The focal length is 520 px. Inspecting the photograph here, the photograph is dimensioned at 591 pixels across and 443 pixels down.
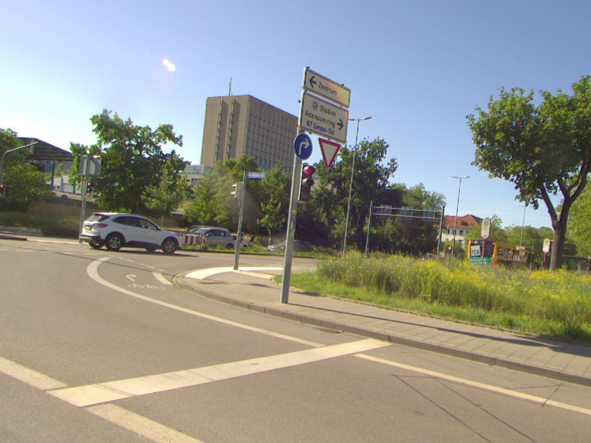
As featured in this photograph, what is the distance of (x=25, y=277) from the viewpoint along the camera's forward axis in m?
12.6

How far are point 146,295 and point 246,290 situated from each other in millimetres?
2848

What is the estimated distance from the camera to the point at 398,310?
41.1 ft

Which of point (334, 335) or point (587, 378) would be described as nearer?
point (587, 378)

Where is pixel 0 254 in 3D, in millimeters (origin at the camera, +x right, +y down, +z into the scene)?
(-8810, 1002, 16619)

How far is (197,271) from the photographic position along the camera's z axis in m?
18.2

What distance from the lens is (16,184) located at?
42.3 meters

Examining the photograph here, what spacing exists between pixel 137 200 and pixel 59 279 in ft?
133

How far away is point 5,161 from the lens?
40.9 meters

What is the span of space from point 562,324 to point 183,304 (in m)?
8.45

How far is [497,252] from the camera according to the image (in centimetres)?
4252

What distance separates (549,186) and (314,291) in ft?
53.4

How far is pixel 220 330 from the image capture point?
346 inches

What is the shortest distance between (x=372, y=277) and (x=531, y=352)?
6508 mm

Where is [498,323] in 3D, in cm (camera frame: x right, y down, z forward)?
(458, 222, 1132)

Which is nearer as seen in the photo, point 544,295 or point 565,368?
point 565,368

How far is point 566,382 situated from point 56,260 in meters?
14.9

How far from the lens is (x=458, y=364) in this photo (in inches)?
317

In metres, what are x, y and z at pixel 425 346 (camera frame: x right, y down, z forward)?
(2.31, 2.14, 9.02)

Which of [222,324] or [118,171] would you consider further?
[118,171]

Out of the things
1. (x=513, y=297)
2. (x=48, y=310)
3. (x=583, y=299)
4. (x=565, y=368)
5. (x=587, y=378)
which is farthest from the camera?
(x=583, y=299)

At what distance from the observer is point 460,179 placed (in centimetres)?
7247

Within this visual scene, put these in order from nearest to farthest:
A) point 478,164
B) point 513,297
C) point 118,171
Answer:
point 513,297 → point 478,164 → point 118,171
